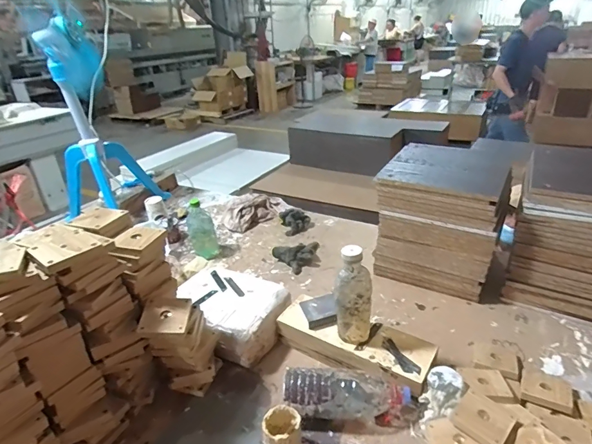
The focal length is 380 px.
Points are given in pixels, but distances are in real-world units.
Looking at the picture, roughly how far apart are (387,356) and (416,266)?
0.325m

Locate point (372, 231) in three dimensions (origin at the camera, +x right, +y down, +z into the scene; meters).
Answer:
(0.248, 0.033, 1.234)

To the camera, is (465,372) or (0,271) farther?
(465,372)

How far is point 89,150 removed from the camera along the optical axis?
4.282ft

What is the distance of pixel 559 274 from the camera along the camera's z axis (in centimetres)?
87.3

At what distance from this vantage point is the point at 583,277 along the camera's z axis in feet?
2.787

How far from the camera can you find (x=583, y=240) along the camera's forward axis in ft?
2.717

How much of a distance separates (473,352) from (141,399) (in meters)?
0.702

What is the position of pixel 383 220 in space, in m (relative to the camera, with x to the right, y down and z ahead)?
(0.229, -0.004, 0.994)

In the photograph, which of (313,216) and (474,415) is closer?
(474,415)

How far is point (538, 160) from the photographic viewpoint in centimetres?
100.6

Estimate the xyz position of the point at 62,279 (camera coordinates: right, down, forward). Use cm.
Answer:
(-35.0, 8.6, 56.9)

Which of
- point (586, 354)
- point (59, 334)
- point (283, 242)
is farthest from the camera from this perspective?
point (283, 242)

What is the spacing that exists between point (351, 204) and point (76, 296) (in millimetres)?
1940

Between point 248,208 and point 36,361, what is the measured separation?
0.907 metres

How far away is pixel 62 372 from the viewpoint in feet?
1.969

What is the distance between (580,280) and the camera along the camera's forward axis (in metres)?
0.855

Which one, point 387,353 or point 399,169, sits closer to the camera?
point 387,353

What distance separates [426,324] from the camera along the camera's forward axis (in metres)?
0.926

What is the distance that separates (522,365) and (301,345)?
0.465 meters

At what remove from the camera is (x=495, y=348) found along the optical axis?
2.772 feet

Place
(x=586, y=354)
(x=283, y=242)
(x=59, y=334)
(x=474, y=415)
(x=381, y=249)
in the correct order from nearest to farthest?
1. (x=59, y=334)
2. (x=474, y=415)
3. (x=586, y=354)
4. (x=381, y=249)
5. (x=283, y=242)

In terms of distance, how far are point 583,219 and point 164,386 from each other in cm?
97.0
